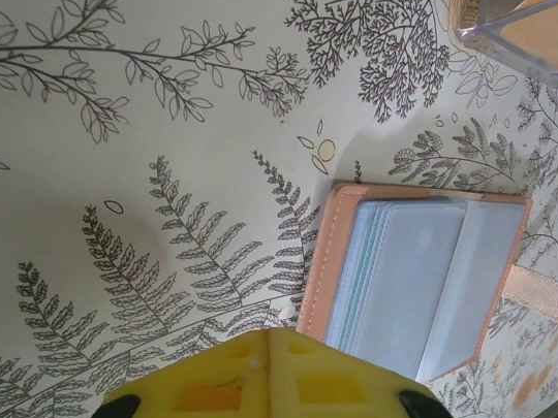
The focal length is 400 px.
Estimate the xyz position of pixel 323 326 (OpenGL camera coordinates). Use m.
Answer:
(0.016, -0.042, -0.146)

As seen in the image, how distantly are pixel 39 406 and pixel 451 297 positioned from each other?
172 millimetres

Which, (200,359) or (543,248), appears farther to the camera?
(543,248)

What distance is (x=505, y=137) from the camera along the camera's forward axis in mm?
203

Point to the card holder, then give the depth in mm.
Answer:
(414, 272), 165 mm

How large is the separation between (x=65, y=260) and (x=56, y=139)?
28 millimetres

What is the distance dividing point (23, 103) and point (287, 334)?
7.2 cm

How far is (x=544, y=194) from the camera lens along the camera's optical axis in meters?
0.26

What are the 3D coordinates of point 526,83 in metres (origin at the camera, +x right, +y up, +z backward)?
(0.121, 0.062, -0.199)

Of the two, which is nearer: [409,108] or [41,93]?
[41,93]

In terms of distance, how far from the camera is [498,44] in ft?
0.53

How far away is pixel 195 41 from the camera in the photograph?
9.4 centimetres

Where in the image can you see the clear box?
(517,0)

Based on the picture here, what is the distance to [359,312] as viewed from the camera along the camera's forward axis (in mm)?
150

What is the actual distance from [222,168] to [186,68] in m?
0.03

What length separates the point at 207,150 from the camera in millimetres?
105

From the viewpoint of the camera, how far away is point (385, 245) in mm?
146

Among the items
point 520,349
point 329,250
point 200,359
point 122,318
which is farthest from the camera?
point 520,349

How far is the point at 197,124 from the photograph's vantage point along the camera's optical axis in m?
0.10
